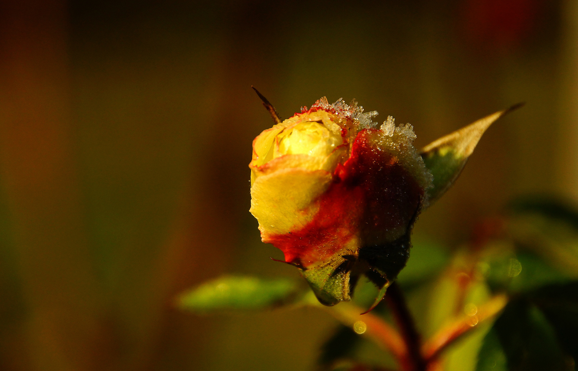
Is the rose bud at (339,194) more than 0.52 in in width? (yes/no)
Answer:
Yes.
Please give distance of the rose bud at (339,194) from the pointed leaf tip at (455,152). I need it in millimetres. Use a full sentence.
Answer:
A straight line from the rose bud at (339,194) to the pointed leaf tip at (455,152) would be 23 mm long.
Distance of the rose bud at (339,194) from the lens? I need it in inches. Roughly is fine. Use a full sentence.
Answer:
The estimated depth of the rose bud at (339,194) from the camera is 2 in.
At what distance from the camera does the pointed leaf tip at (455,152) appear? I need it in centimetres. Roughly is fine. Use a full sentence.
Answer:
The z-distance from the camera to the pointed leaf tip at (455,152) is 6 cm.
